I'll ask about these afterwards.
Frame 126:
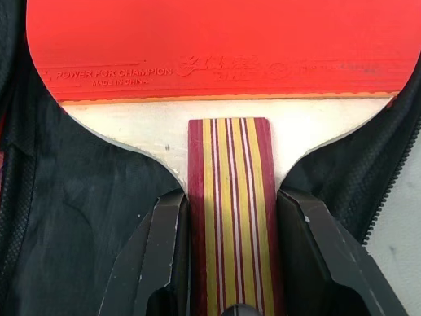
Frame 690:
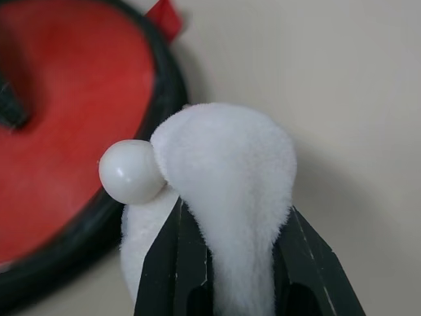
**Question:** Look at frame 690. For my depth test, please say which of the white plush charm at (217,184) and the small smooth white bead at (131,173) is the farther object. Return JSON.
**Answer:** {"value": "small smooth white bead"}

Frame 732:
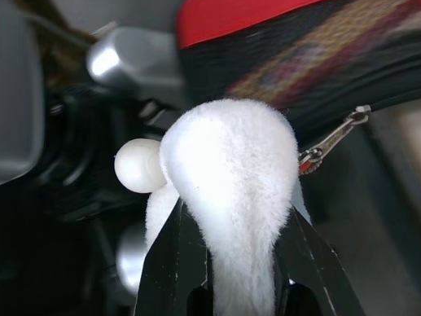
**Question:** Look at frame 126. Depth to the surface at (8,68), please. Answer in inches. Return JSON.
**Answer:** {"value_in": 4.9}

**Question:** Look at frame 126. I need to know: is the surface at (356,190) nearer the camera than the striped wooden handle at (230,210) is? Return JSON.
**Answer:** {"value": false}

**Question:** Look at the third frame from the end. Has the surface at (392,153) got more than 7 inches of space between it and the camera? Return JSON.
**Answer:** {"value": false}

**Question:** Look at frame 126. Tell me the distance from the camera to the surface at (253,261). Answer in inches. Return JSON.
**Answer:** {"value_in": 3.2}

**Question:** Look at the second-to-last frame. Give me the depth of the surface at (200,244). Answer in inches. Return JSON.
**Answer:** {"value_in": 2.6}

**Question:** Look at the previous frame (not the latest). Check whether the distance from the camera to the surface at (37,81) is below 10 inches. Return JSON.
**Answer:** {"value": true}

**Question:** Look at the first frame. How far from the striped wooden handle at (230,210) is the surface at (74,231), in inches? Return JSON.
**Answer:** {"value_in": 2.5}

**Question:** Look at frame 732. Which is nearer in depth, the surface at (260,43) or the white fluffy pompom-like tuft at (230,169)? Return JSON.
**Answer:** {"value": "white fluffy pompom-like tuft at (230,169)"}

